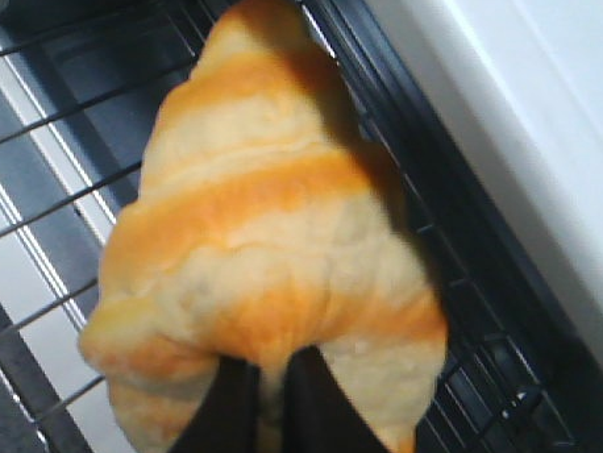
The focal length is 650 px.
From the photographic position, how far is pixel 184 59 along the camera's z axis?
0.272m

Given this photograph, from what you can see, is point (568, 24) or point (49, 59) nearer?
point (568, 24)

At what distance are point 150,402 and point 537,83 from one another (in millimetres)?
87

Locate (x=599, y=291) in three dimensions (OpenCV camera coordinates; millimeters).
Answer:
(42, 9, 94)

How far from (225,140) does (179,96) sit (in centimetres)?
1.6

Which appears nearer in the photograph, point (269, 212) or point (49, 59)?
point (269, 212)

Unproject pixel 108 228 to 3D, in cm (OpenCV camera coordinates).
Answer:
(-6.7, 0.1, 22.4)

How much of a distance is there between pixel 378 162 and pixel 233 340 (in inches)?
1.96

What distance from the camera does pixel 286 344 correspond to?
0.358 ft

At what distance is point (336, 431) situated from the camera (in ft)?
0.279

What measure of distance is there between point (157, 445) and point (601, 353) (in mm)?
80

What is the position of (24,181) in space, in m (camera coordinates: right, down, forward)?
(-0.092, -0.015, 0.213)

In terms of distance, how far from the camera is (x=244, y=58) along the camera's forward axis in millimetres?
134

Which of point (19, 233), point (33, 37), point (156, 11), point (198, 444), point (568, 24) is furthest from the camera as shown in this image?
point (156, 11)

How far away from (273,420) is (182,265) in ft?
0.103

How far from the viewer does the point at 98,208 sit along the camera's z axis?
224mm

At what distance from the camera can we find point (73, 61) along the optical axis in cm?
24.0

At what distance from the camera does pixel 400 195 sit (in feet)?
0.456

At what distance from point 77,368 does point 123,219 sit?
3.87 inches

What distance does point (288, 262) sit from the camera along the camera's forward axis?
11.4 cm

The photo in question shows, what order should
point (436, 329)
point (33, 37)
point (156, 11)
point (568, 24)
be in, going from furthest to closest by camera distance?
point (156, 11) → point (33, 37) → point (436, 329) → point (568, 24)

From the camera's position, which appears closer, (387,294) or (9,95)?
(387,294)

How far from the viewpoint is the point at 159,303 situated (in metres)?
0.117
